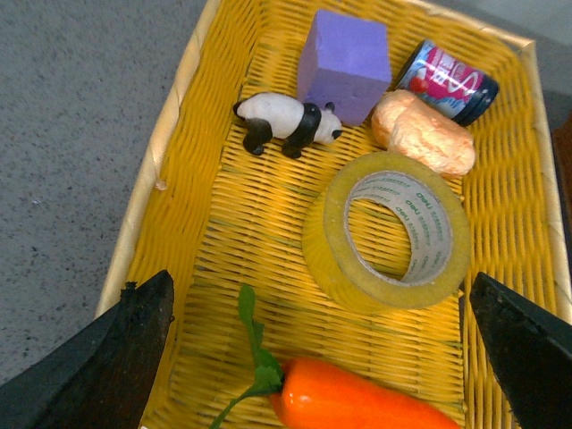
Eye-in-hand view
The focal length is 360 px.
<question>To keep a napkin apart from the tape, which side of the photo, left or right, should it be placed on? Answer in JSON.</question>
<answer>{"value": "left"}</answer>
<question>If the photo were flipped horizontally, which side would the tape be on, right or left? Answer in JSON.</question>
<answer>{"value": "left"}</answer>
